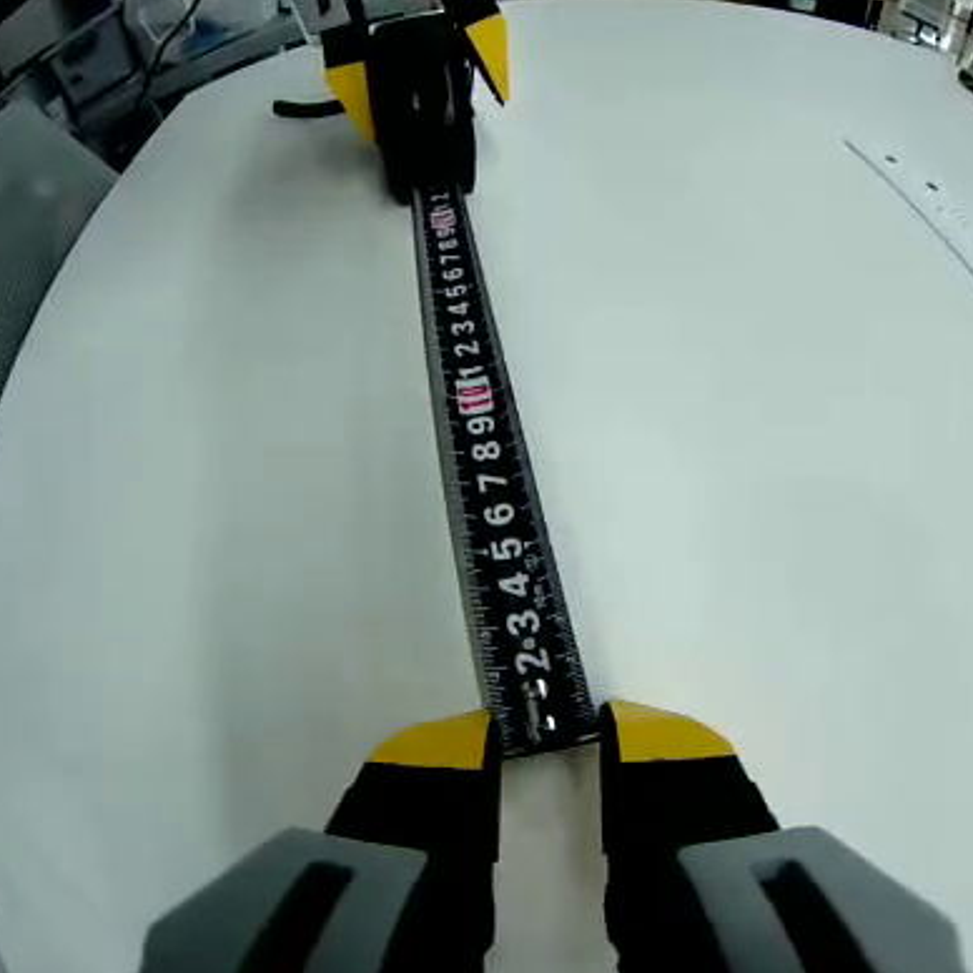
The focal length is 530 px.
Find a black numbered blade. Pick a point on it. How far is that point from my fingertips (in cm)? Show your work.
Where the fingertips would meet: pixel (569, 701), depth ≈ 12.5 cm
Black numbered blade: pixel (520, 623), depth ≈ 12.5 cm
Forward = object depth - fingertip depth = 12.5 - 12.5 = 0.0 cm
Right of the fingertips ≈ -1.2 cm
Down from the fingertips ≈ -2.2 cm
Distance = √(forward² + right² + down²) = √(0.0² + (-1.2)² + (-2.2)²) = 2.5 cm
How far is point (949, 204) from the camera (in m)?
0.247
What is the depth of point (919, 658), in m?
0.127
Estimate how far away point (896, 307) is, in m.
0.196
